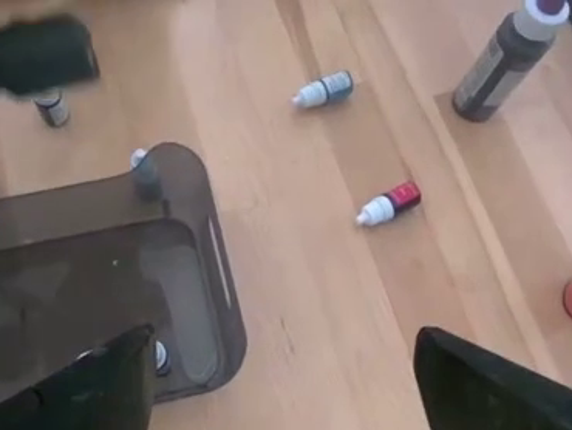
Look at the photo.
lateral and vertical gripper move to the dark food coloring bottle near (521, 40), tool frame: 16.8 cm to the right, then 8.6 cm up.
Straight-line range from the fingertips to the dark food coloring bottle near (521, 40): 31.7 cm.
